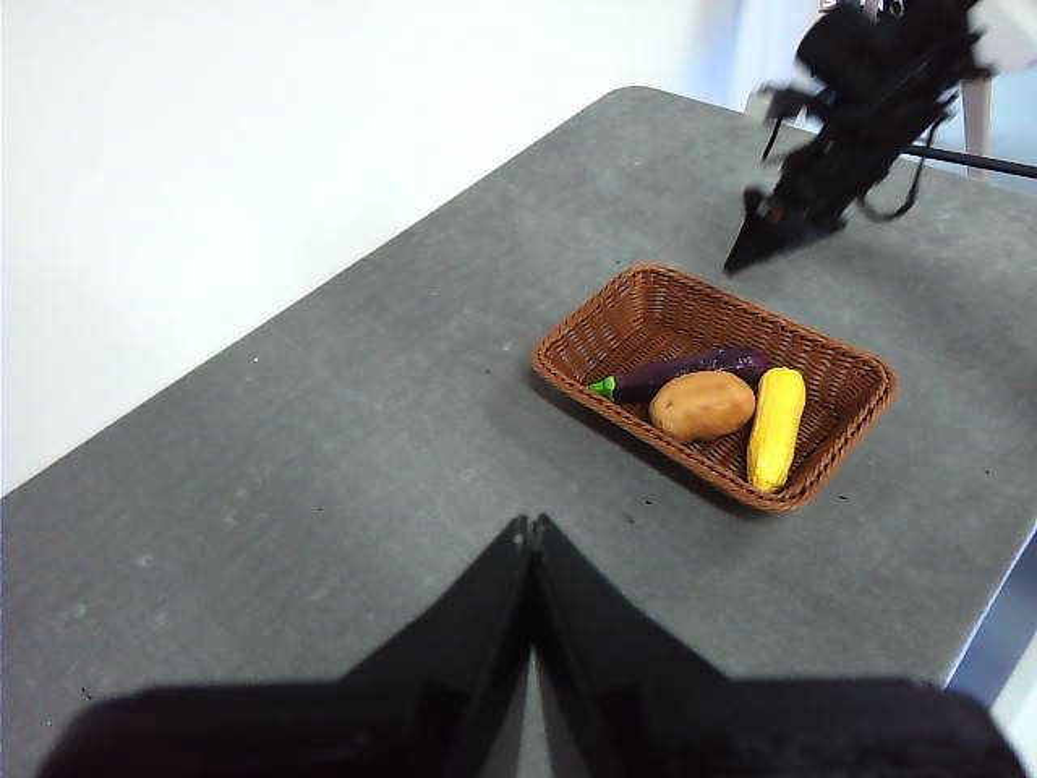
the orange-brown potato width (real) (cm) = 6.2
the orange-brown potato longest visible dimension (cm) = 9.5
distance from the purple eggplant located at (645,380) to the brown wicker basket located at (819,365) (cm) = 16.0
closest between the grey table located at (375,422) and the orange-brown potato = orange-brown potato
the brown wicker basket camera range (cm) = 69.0
